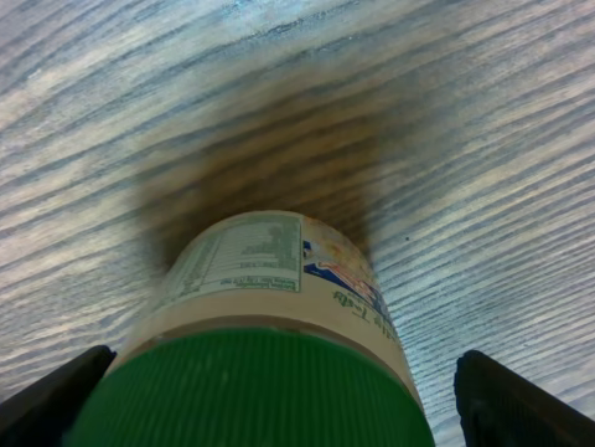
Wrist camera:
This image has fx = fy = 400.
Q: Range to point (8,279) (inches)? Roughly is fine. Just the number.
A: 5
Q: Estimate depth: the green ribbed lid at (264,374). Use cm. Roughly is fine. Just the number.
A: 6
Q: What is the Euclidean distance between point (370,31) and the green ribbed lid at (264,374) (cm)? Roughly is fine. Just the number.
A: 9
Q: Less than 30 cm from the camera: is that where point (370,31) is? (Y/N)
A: Y
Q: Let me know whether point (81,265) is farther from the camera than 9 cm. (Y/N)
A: Y
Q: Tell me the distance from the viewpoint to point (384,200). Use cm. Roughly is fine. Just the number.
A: 12
